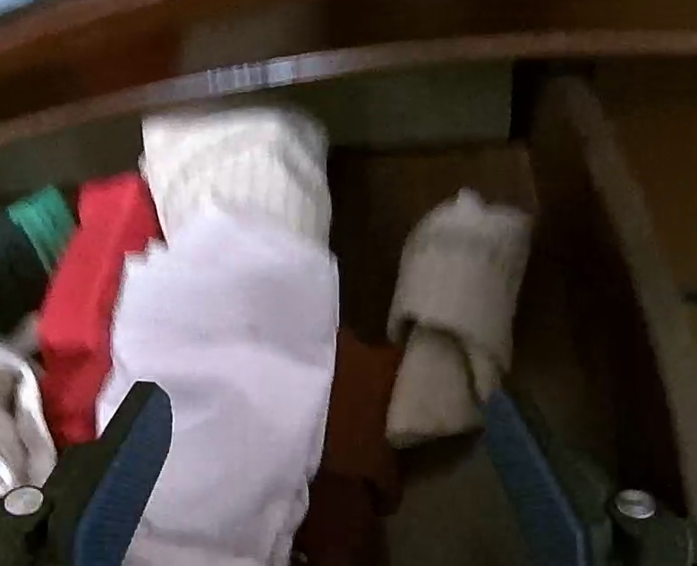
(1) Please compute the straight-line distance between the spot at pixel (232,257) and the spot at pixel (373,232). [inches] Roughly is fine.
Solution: Approx. 4 in
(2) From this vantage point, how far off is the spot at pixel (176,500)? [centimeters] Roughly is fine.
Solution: Approx. 14 cm
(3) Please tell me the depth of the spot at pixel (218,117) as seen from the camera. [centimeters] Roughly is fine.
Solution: Approx. 23 cm
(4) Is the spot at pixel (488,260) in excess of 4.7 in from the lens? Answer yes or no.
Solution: Yes
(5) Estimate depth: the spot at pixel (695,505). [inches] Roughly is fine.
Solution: Approx. 4 in
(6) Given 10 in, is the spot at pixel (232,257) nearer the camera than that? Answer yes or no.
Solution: Yes
